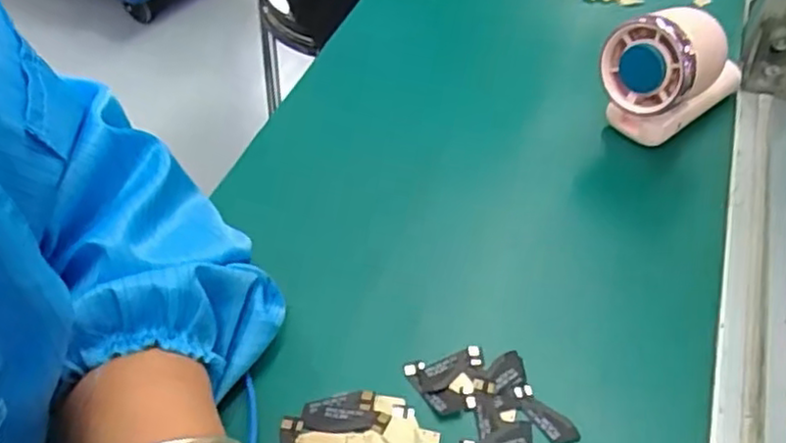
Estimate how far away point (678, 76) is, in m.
0.417
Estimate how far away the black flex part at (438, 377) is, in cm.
33.9
